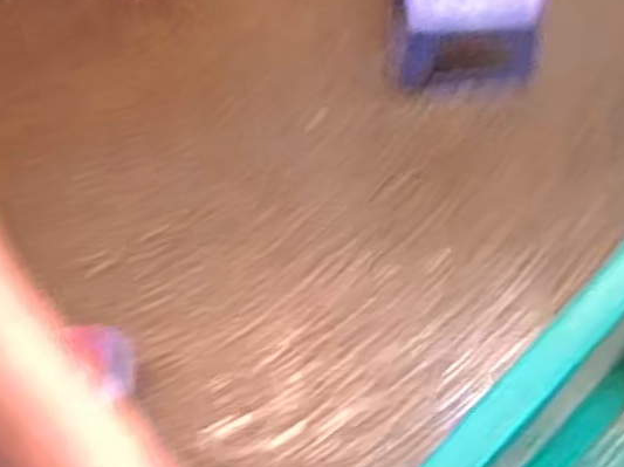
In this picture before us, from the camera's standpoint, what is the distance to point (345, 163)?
4.880 feet

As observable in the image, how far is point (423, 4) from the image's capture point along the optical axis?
4.498ft

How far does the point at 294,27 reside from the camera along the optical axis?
1.585 metres

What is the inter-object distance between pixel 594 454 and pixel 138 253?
1.124 m

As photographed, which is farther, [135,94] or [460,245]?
[135,94]

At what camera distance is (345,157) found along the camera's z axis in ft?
4.898

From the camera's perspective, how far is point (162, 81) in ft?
5.163

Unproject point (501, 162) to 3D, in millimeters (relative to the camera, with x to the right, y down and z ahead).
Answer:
(333, -126, 1459)

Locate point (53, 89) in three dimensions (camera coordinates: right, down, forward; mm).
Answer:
(-489, -274, 1610)

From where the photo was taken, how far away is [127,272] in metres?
1.438

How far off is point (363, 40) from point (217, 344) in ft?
2.046

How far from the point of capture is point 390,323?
4.466ft

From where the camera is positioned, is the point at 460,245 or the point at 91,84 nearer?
the point at 460,245

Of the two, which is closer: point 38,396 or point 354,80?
point 38,396

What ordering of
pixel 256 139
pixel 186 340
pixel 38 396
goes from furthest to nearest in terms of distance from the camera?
pixel 256 139
pixel 186 340
pixel 38 396

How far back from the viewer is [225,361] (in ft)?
4.482

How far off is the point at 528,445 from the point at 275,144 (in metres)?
1.145

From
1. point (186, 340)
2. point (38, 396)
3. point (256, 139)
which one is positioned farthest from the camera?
point (256, 139)

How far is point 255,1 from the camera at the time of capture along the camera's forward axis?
1601 mm

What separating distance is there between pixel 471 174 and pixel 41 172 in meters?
0.771

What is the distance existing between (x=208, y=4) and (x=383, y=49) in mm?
348

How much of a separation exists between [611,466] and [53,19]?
1481 millimetres

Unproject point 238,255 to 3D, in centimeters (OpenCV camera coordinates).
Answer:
(-12.4, 3.7, 144.1)
